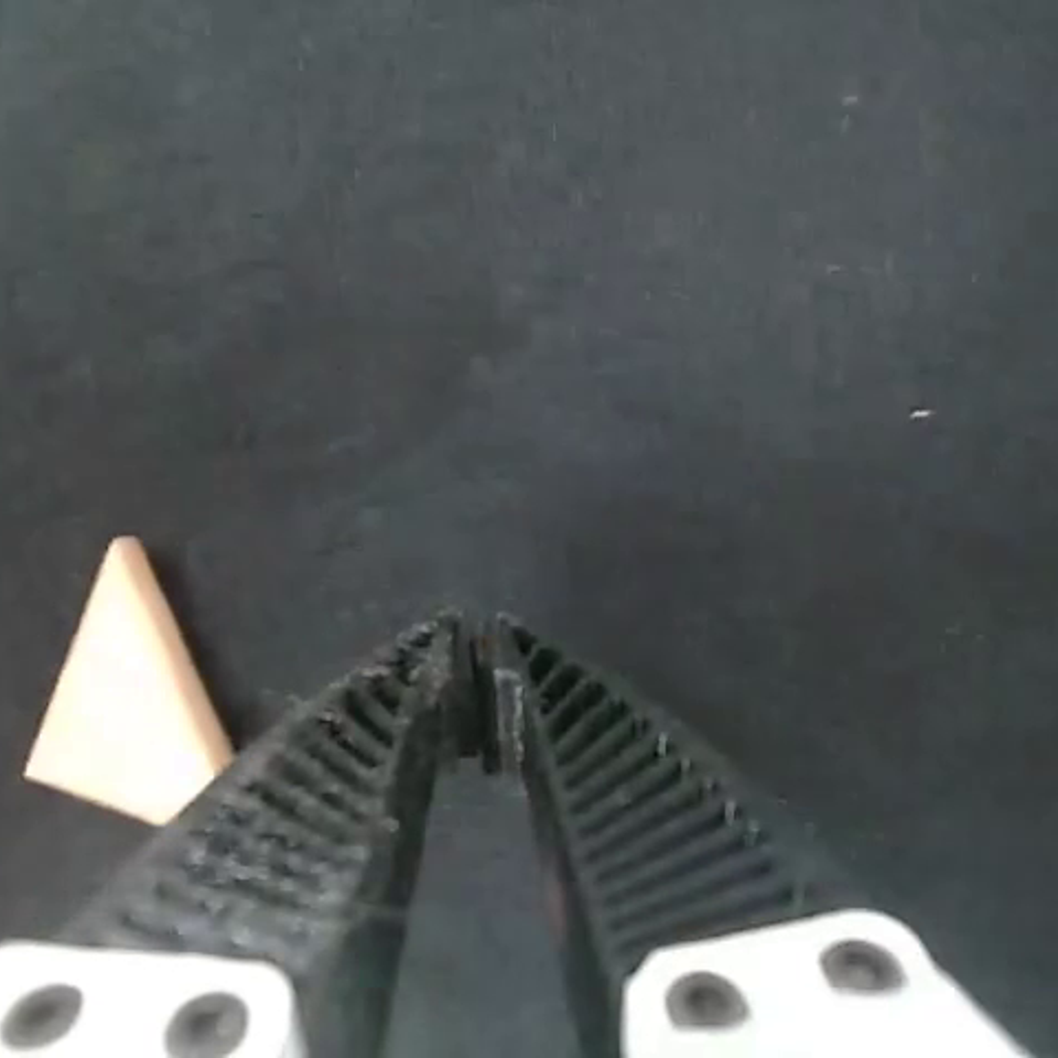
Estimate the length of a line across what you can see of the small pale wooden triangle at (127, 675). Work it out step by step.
True size ≈ 2.3 cm
Edges: (66, 653), (215, 708)
Size in pixels = √((215 - 66)² + (708 - 653)²) = 159 px
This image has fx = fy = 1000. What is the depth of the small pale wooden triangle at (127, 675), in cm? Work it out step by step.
Depth = focal length · true size / size in pixels = 1000 · 2.3 / 159 = 14.5 cm
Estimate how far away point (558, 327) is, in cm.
14.8
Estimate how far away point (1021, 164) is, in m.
0.147
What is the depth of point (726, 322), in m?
0.148
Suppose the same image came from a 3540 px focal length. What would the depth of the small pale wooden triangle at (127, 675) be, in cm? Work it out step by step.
Depth = focal length · true size / size in pixels = 3540 · 2.3 / 159 = 51.2 cm
